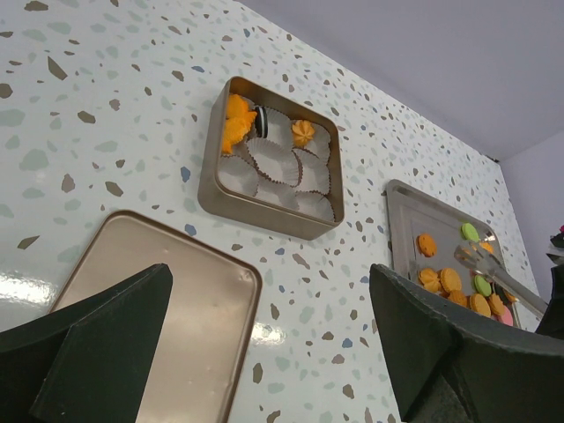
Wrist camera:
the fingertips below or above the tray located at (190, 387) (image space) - Above.
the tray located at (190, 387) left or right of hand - Left.
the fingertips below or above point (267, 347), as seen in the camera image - Above.
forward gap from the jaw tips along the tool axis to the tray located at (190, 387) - 15 millimeters.
